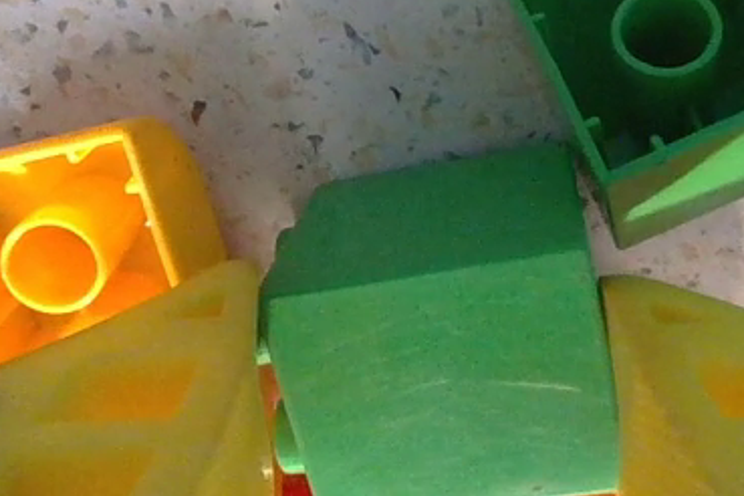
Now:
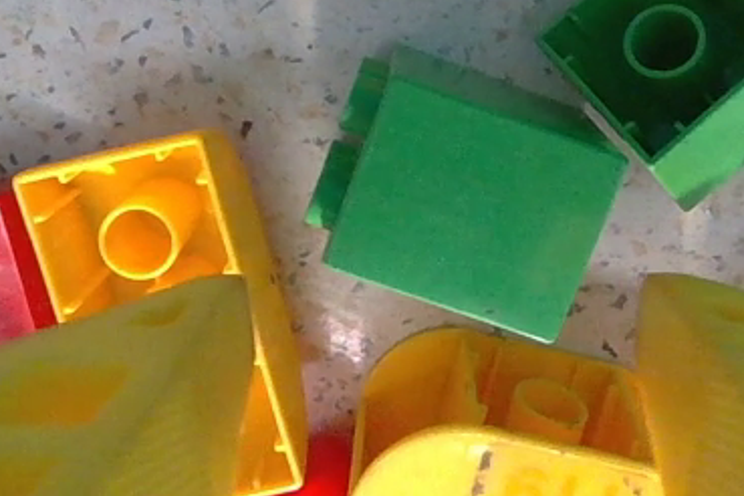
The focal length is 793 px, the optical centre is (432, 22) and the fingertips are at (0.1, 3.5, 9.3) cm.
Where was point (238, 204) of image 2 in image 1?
[187, 212]
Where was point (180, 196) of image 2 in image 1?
[110, 205]
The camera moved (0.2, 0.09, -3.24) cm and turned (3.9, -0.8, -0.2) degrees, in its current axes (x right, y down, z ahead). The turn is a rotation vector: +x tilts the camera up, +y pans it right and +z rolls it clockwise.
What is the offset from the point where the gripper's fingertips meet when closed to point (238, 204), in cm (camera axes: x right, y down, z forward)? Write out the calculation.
Match in image 1: (187, 212)
Lens distortion: small
Corrected for the turn = (187, 212) rotated by (-3.9, 0.8, 0.2) degrees = (194, 268)
Parallax in y = 268 - 204 = 64 px
Pixels from centre = 268 - 22 = 246 px
Depth = (focal length * move down - pixels from centre * move ahead) / parallax = (793 * 0.09 - 246 * (-3.24)) / 64 = (71.37 - (-797.04)) / 64 = 868.41 / 64 = 13.6 cm
Right of the camera = (x - centre x) * depth / focal length = (238 - 432) * 13.6 / 793 = -3.3 cm
Down from the camera = (y - centre y) * depth / focal length = (204 - 22) * 13.6 / 793 = 3.1 cm
From the fingertips = (right, down, depth) - fingertips = (-3.3, 3.1, 13.6) - (0.1, 3.5, 9.3) = (-3.4, -0.4, 4.3) cm
Would the fingertips close on that exact spot? no
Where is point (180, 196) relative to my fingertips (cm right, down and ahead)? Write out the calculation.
Match in image 1: (110, 205)
Lens distortion: small
Corrected for the turn = (110, 205) rotated by (-3.9, 0.8, 0.2) degrees = (116, 261)
Parallax in y = 261 - 196 = 65 px
Pixels from centre = 261 - 22 = 239 px
Depth = (focal length * move down - pixels from centre * move ahead) / parallax = (793 * 0.09 - 239 * (-3.24)) / 65 = (71.37 - (-774.36)) / 65 = 845.73 / 65 = 13.0 cm
Right of the camera = (x - centre x) * depth / focal length = (180 - 432) * 13.0 / 793 = -4.1 cm
Down from the camera = (y - centre y) * depth / focal length = (196 - 22) * 13.0 / 793 = 2.9 cm
From the fingertips = (right, down, depth) - fingertips = (-4.1, 2.9, 13.0) - (0.1, 3.5, 9.3) = (-4.2, -0.6, 3.7) cm
Would the fingertips close on that exact spot? no
